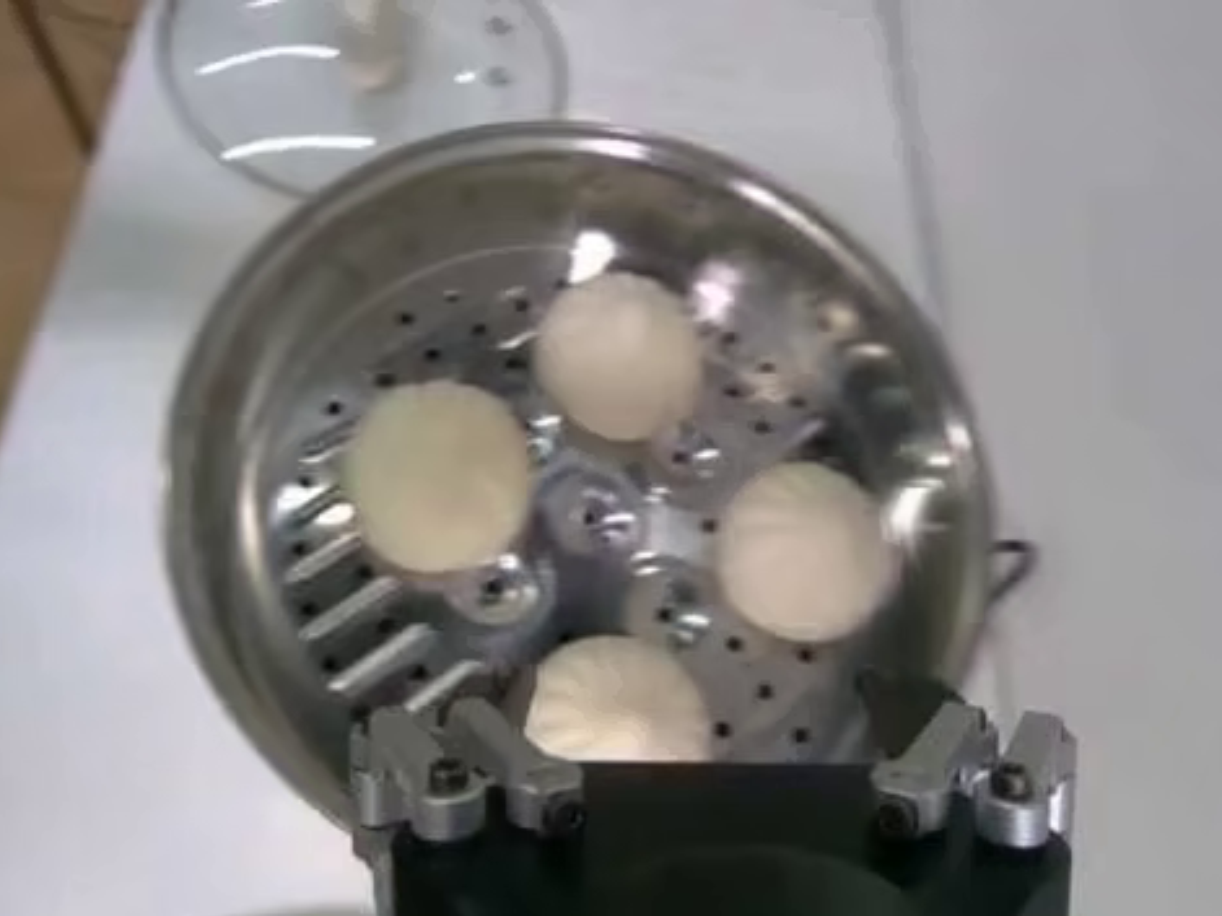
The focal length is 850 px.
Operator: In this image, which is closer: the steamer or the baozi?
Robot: steamer
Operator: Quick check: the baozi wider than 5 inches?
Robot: No.
